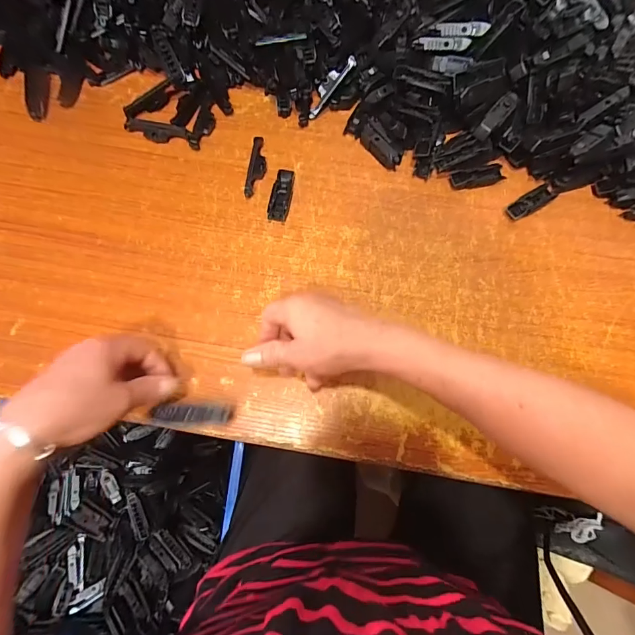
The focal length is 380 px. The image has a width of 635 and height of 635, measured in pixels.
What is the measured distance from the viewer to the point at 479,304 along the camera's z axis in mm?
417

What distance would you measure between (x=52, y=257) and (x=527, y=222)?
54.4cm

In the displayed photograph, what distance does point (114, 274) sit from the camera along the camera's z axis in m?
0.419

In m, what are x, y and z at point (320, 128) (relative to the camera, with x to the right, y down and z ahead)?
(0.003, -0.243, 0.485)

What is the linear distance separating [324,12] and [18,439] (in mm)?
539

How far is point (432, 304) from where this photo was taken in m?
0.416

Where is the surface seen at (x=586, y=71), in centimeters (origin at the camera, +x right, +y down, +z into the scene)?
(30.7, -28.0, 43.1)

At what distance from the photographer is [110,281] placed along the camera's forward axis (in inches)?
16.39

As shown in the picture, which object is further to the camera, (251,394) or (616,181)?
(616,181)

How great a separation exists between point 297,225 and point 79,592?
0.668 m

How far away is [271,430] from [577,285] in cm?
37.0

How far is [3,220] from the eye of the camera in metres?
0.429

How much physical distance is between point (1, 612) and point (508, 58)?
692 millimetres

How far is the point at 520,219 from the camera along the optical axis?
44.5 cm

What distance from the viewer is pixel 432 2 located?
0.469 m

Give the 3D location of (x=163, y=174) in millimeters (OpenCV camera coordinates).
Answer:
(-186, -173, 458)

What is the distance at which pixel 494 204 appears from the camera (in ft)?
1.489

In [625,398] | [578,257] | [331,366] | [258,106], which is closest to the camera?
[331,366]

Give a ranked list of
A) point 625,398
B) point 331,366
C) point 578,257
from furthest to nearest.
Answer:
point 578,257 > point 625,398 > point 331,366

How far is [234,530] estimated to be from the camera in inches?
16.99

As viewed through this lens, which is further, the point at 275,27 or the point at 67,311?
the point at 275,27

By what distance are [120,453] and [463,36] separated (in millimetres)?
794

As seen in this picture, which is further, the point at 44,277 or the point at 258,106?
the point at 258,106
